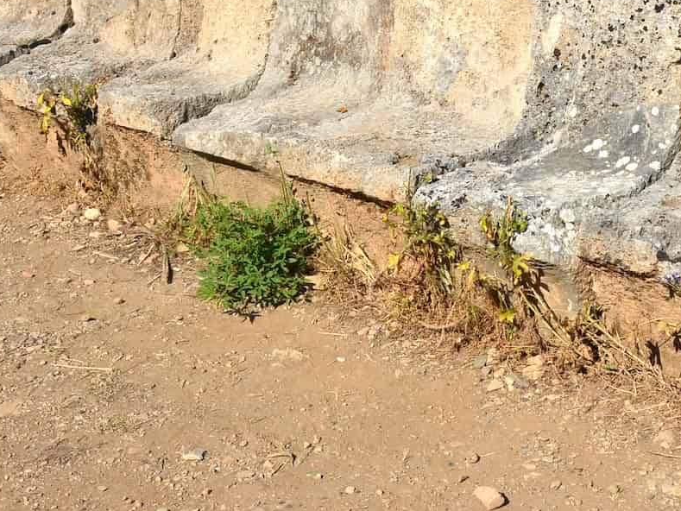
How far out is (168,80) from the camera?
536 cm

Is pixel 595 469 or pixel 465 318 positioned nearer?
pixel 595 469

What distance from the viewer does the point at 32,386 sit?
421cm

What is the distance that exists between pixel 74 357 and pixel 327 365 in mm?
788

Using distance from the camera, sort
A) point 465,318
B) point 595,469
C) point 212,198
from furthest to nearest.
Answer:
point 212,198 → point 465,318 → point 595,469

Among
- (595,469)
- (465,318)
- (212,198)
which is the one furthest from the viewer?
(212,198)

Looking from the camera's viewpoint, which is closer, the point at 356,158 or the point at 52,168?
the point at 356,158

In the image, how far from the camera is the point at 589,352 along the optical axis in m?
3.78

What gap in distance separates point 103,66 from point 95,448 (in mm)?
2164

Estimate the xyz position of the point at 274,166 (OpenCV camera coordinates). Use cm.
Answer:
(-21, -29, 464)

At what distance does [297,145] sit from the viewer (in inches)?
178

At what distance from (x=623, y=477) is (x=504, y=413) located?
1.48 feet

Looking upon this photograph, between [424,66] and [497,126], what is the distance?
0.45 metres

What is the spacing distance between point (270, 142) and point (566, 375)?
1.35 metres

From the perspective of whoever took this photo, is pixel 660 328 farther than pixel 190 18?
No

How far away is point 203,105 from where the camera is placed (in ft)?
16.8

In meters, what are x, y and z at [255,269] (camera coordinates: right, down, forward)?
(-0.26, 0.04, 4.50)

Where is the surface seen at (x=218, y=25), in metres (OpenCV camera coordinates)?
(-0.46, -0.87, 5.47)

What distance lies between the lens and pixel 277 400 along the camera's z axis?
3.96m

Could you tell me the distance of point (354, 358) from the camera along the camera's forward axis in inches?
162

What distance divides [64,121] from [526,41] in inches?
78.4

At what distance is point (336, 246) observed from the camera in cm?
451

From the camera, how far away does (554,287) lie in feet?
12.5
